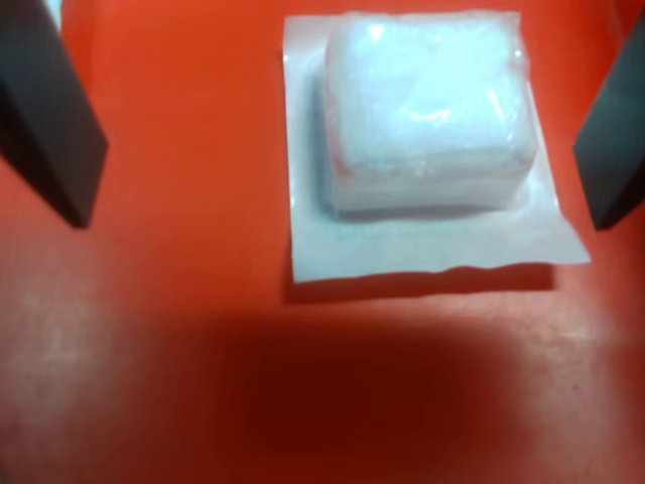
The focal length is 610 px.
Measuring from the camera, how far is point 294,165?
17.1 centimetres

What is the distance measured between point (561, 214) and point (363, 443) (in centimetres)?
8.0

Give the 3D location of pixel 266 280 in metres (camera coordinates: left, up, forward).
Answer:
(0.015, -0.012, 0.159)

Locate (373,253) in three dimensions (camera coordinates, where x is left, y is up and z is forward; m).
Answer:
(-0.013, -0.005, 0.158)

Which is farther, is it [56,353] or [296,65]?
[296,65]

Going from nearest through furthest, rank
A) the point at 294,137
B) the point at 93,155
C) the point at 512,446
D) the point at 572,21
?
the point at 93,155
the point at 512,446
the point at 294,137
the point at 572,21

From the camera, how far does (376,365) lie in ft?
0.495

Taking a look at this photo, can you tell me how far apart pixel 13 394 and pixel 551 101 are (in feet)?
0.541

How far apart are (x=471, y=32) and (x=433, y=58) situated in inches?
0.57

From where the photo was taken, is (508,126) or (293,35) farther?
(293,35)

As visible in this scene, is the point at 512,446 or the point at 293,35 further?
the point at 293,35

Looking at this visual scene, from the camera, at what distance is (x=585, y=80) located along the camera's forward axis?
186mm

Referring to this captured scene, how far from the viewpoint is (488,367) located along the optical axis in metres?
0.151

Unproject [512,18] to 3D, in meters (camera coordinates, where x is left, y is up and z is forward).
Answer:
(-0.057, 0.065, 0.186)

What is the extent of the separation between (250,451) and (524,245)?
8.4cm

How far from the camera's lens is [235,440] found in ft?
0.471

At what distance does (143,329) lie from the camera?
6.06 inches

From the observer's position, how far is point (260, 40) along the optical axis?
0.191m

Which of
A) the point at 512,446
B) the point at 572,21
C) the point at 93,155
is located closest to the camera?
the point at 93,155

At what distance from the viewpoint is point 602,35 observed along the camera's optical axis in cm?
19.3

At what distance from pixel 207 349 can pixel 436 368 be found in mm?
57

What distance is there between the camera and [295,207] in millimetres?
166
